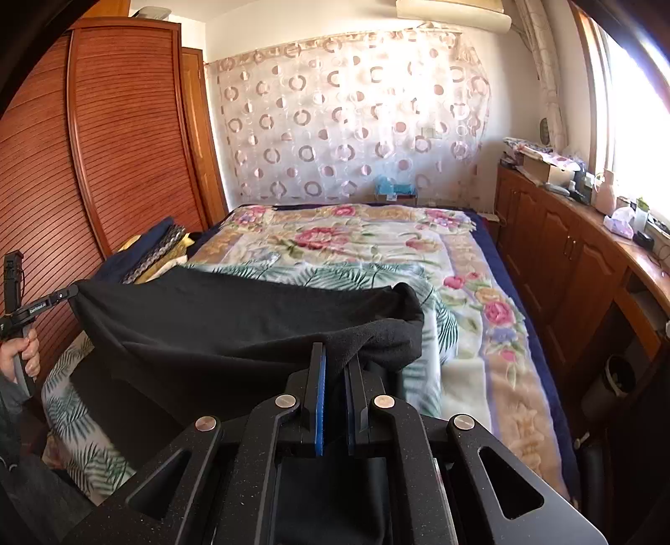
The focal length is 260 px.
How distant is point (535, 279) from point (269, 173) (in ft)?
7.188

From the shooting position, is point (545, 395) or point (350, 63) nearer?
point (545, 395)

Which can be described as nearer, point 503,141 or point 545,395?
point 545,395

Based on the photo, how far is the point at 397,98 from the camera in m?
1.597

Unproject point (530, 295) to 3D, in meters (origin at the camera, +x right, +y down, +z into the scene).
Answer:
(1.139, 0.021, 1.177)

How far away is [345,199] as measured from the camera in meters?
2.155

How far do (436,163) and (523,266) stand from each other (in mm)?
1058

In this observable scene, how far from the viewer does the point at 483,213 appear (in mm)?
1854

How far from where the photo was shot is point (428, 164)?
182.7cm

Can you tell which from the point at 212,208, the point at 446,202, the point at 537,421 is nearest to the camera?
the point at 537,421

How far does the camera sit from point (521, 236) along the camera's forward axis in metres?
1.280

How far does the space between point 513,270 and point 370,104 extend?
1.587 metres

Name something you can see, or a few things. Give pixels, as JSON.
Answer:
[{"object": "cluttered wooden cabinet", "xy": [578, 252]}, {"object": "black garment", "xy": [235, 315]}, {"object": "bed", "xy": [377, 239]}, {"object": "wooden wardrobe", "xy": [105, 147]}]

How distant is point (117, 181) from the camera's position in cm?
76.2

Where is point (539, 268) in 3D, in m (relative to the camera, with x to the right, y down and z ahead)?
(1.133, -0.127, 1.082)

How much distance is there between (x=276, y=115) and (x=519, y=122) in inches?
80.05

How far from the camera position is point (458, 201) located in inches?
75.22

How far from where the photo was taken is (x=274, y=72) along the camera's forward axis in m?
1.626
